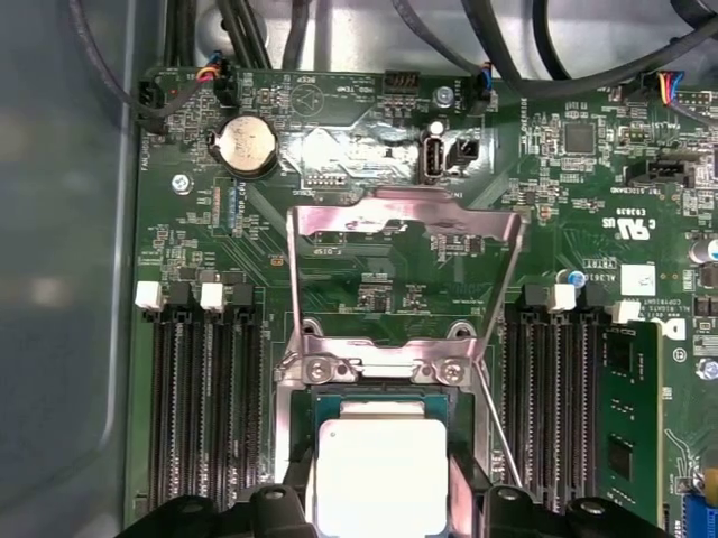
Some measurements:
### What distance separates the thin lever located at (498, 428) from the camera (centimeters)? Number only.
15.8

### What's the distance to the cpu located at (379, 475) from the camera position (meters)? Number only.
0.141

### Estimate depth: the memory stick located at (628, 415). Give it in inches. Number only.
5.6

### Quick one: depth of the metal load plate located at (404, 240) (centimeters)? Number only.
16.3

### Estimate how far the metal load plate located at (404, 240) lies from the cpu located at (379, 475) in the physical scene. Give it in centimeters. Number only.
8.0

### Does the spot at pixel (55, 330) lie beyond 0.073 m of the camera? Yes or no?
yes

